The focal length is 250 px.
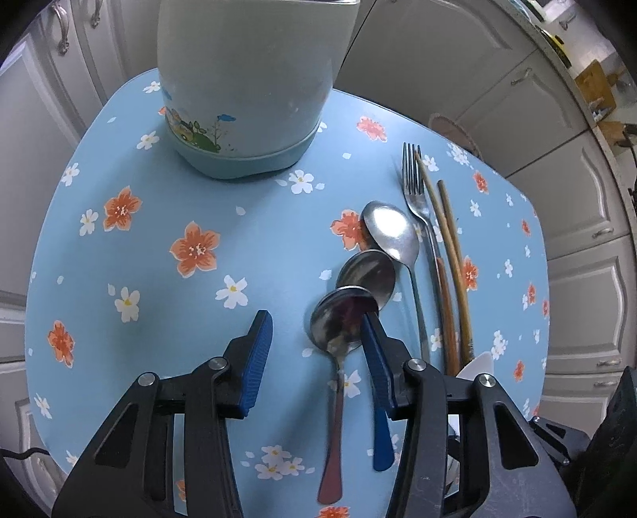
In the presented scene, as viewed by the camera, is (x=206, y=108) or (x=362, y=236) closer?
(x=206, y=108)

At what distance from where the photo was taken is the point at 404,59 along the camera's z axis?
0.510 metres

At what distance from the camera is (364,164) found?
0.583ft

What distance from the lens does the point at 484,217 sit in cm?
21.4

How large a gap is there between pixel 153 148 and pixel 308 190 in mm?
117

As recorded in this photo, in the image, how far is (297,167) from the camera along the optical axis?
0.160m

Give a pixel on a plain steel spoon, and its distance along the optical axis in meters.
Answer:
(392, 231), 0.162 meters

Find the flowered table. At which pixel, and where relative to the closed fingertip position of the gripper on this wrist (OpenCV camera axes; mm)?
(159,247), offset (-91, -42, -7)

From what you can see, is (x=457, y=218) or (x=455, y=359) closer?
(x=455, y=359)

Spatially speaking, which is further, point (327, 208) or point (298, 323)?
point (327, 208)

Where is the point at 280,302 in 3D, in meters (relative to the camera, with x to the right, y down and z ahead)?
(-0.020, 0.024, 0.138)

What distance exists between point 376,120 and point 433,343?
197mm

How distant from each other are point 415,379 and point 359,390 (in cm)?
8.2

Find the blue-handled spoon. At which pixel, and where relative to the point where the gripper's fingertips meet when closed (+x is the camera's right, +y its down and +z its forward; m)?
(368, 274), offset (0.030, -0.027, 0.006)

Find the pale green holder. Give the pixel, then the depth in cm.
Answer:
(247,92), 8.2 cm

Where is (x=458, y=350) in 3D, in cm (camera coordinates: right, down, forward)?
(11.6, 7.2, 16.6)

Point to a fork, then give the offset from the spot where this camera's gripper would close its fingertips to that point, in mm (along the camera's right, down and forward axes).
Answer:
(416, 195), offset (81, -86, 48)

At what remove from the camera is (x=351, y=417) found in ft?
0.435

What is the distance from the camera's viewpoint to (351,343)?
13.5 cm

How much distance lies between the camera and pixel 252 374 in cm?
7.8

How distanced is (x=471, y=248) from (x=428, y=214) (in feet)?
0.200

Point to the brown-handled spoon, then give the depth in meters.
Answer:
(337, 330), 0.130 meters

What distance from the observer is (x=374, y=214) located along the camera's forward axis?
164 mm
